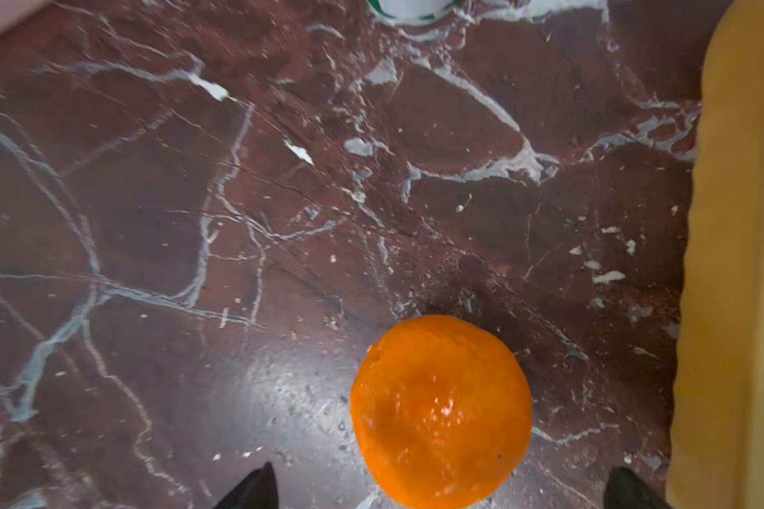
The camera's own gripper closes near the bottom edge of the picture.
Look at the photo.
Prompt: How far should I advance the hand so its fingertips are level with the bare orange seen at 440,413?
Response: Along the gripper's pointing direction, the bare orange seen at 440,413 lies ahead of the fingertips by 3 cm.

